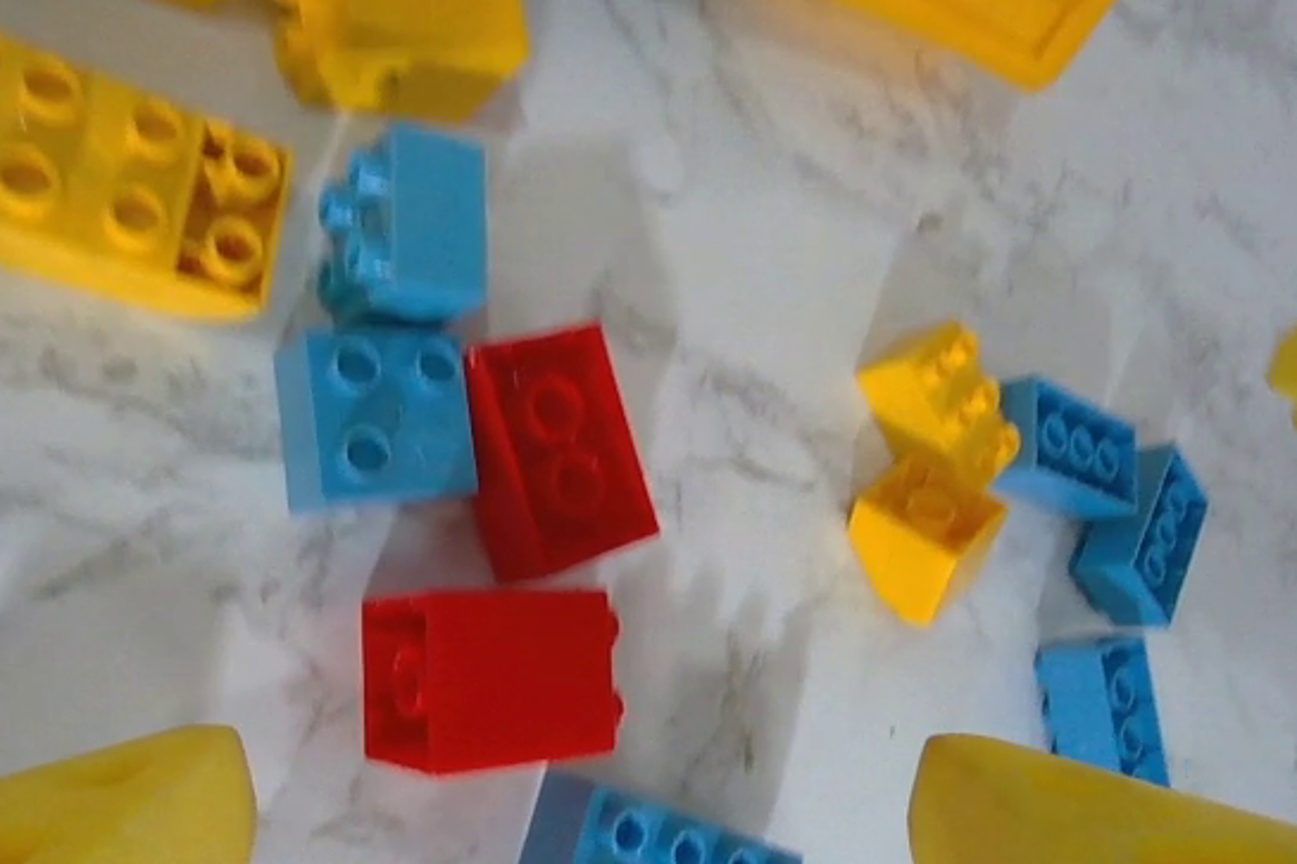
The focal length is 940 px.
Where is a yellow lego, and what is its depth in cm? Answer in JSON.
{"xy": [1, 153], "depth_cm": 14.1}
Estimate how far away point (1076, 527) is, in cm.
33.8
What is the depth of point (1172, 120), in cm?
43.5
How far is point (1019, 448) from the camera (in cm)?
28.8
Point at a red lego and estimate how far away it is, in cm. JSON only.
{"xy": [493, 677], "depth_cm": 16.4}
